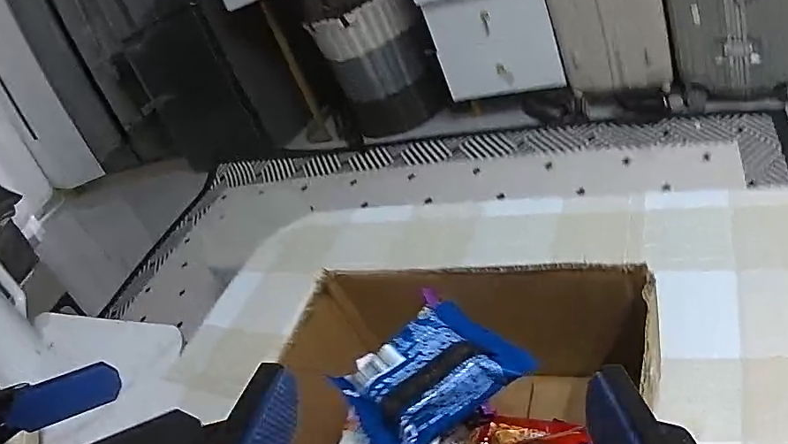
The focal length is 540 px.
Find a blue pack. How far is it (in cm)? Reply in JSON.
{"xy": [443, 367], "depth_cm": 26.1}
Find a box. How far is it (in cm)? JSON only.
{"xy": [580, 319], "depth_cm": 30.7}
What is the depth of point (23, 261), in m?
1.500
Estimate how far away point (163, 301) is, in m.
1.669
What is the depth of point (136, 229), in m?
2.194
